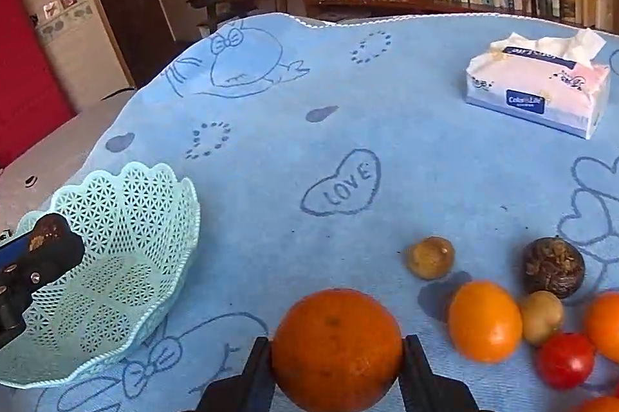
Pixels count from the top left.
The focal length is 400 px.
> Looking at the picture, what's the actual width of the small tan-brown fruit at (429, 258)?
2.9 centimetres
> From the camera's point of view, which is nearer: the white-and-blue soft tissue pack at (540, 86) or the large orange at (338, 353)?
the large orange
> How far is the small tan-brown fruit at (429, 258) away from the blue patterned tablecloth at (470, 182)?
9.3 centimetres
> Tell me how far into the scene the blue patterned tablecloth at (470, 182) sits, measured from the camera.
28.2 centimetres
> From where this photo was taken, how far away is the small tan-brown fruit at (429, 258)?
22.3 centimetres
